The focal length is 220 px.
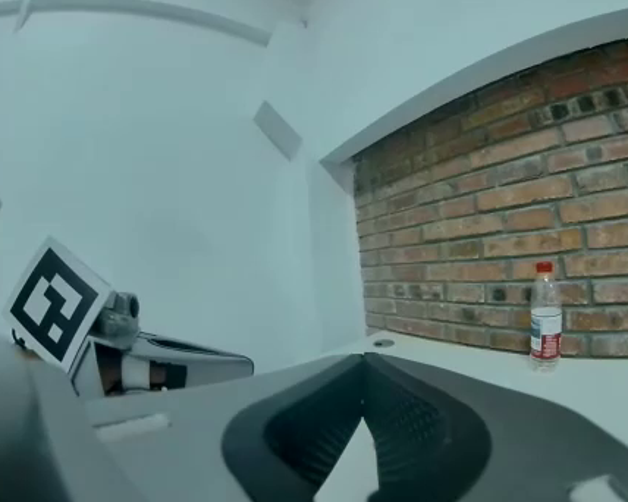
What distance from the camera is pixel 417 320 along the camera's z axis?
0.621 m

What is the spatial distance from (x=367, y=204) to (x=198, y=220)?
592 millimetres

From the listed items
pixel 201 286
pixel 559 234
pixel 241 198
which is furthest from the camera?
pixel 241 198

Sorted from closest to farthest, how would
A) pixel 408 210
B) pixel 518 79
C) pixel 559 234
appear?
pixel 559 234
pixel 518 79
pixel 408 210

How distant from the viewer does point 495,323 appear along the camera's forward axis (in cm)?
41.2

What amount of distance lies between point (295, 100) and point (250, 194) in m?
0.414

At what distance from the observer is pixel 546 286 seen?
268 mm

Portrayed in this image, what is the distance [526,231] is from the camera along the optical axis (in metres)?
0.350

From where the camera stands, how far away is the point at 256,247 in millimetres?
810

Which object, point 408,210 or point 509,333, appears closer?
point 509,333

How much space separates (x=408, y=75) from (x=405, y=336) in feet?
2.526

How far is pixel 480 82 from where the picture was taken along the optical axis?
35.4cm

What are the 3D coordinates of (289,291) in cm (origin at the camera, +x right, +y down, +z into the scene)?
(-9.4, 15.2, 84.7)

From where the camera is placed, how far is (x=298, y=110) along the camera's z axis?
2.644 feet

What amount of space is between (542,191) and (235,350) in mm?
985

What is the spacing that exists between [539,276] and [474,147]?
14.28 inches

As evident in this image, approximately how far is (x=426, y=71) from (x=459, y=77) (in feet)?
0.283

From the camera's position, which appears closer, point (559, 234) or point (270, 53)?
point (559, 234)

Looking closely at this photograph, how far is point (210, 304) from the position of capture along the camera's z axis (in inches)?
28.24

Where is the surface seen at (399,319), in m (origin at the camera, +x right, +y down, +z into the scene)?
(0.279, 0.231, 0.681)

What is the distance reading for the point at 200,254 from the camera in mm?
720

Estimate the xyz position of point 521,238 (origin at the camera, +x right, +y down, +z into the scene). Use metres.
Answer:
(0.457, -0.030, 0.359)

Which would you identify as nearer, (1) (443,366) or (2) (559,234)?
(2) (559,234)
